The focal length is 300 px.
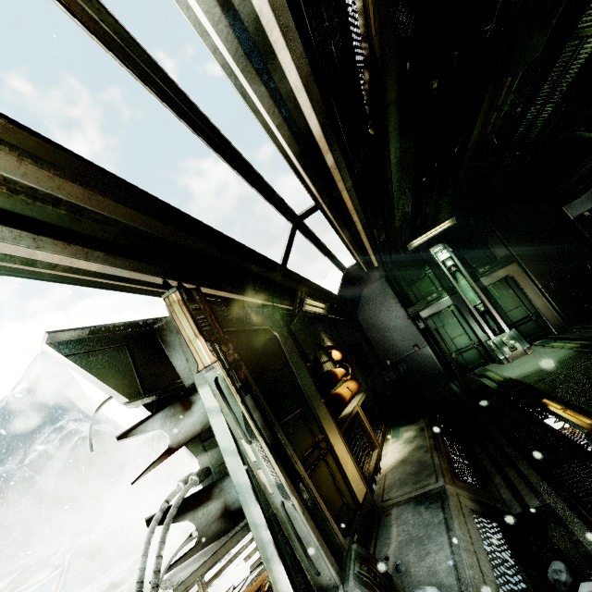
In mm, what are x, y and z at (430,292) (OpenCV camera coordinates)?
(4558, -110, 10023)

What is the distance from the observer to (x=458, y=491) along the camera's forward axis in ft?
10.2

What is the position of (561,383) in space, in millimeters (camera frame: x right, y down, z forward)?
(4787, 1573, 5328)

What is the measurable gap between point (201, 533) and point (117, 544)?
568 inches

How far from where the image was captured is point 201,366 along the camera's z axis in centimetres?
214

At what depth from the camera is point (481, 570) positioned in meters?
2.08

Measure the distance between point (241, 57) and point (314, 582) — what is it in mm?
3496

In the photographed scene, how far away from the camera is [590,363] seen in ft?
18.2

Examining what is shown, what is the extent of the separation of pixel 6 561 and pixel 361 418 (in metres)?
42.3

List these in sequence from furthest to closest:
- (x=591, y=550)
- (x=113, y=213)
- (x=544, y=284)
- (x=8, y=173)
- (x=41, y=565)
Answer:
(x=41, y=565) > (x=544, y=284) > (x=591, y=550) > (x=113, y=213) > (x=8, y=173)

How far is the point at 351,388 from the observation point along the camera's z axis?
5.69 meters

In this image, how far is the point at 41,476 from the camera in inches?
1460

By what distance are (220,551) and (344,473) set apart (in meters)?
1.55

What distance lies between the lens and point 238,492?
211 centimetres

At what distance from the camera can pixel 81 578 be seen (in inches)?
436

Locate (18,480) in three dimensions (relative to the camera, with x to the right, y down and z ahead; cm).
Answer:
(-3282, 2186, 3506)

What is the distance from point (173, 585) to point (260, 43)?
11.4ft

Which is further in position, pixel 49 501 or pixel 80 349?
pixel 49 501

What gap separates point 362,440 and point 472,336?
6455 millimetres

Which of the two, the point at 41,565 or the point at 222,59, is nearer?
the point at 222,59

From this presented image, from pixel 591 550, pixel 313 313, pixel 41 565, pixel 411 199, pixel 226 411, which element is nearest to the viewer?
pixel 226 411

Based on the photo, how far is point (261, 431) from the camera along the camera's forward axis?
2.07 meters

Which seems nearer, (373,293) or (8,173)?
(8,173)
